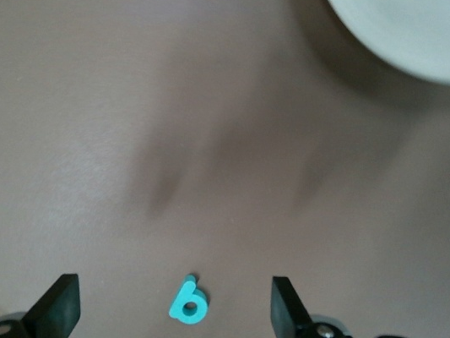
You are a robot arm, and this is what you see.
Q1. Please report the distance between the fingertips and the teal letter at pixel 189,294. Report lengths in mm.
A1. Distance is 71mm.

